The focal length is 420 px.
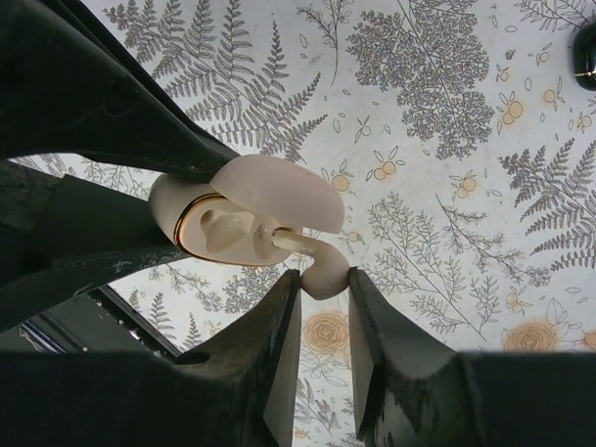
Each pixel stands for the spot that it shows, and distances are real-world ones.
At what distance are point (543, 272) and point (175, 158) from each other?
1.033 ft

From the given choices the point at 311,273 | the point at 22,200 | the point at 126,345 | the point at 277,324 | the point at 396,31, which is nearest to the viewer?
the point at 277,324

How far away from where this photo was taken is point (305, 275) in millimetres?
142

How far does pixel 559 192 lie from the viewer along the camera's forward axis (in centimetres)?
30.0

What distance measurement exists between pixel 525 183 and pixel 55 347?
0.40 meters

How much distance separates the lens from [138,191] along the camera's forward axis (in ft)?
1.05

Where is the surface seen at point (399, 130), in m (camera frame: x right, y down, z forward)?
(0.072, -0.065, 0.294)

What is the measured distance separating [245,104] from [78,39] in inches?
9.33

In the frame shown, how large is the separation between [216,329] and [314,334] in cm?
8.1

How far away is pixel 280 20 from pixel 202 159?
19.6cm

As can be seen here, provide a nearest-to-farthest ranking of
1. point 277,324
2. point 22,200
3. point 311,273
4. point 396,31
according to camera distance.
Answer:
point 277,324 → point 22,200 → point 311,273 → point 396,31

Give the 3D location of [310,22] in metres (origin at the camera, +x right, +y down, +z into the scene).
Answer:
(0.009, -0.132, 0.276)

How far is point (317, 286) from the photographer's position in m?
0.14

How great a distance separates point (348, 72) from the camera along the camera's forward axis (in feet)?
0.93

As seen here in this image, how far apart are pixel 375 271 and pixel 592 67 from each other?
0.661 ft

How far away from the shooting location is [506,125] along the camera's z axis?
0.29m

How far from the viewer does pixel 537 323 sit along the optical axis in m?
0.34

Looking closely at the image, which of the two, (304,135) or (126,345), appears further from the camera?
(126,345)

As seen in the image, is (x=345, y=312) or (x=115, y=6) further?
(x=345, y=312)

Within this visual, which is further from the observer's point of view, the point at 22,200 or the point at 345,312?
the point at 345,312

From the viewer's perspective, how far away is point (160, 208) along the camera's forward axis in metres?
0.13

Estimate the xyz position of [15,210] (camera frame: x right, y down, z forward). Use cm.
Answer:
(-7.0, -0.3, 11.0)

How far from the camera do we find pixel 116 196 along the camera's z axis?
146 mm
